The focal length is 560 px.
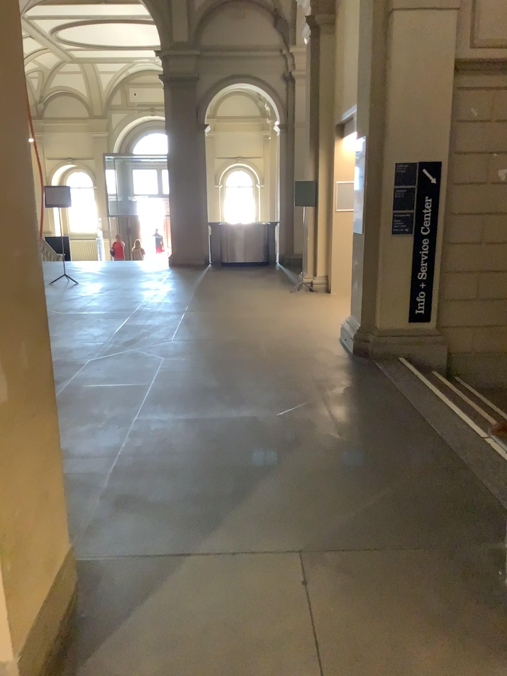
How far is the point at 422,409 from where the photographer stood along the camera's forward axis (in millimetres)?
4109

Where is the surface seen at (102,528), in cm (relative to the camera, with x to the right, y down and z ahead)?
(-71, 93, 266)

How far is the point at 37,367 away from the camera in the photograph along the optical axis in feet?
5.98

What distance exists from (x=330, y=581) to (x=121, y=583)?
85 cm

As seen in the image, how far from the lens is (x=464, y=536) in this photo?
2.58 m

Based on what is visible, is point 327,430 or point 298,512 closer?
point 298,512

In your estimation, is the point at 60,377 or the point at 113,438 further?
the point at 60,377

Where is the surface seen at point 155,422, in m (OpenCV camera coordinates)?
(-0.67, 0.64, 3.92)

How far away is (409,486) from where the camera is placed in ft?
9.91

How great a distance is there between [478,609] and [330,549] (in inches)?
25.0

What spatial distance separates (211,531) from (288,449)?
3.15 feet

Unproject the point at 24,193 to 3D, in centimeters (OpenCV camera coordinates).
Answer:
(-69, -42, 171)

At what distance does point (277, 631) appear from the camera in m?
2.02

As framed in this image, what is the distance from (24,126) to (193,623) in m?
1.79

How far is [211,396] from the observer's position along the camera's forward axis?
14.5 feet

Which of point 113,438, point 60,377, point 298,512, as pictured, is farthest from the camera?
point 60,377

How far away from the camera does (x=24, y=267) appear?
169 cm

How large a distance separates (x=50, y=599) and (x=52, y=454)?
48 cm

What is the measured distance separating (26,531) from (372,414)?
2.76 meters

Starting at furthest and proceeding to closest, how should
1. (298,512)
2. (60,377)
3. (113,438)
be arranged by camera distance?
(60,377) > (113,438) > (298,512)

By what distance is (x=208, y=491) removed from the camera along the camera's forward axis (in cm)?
300

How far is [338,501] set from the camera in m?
2.87
